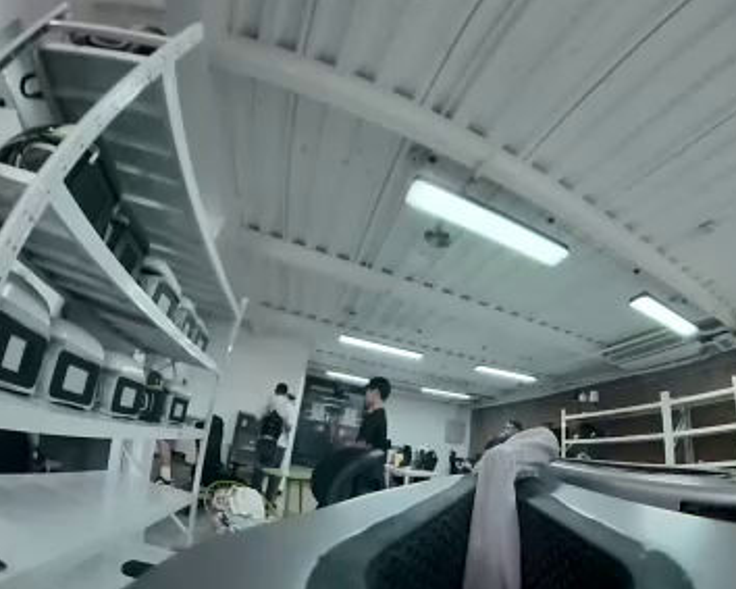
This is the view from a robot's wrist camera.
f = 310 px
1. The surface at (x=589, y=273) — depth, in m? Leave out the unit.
2.50
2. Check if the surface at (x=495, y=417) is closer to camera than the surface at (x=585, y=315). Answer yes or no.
No
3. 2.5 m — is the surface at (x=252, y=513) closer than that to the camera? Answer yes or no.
Yes
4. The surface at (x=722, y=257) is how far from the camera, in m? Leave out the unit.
1.62
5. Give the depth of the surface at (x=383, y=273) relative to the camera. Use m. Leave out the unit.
3.50
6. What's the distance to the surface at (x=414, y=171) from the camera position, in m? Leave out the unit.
2.19
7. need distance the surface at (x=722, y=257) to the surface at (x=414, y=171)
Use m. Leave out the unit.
2.85
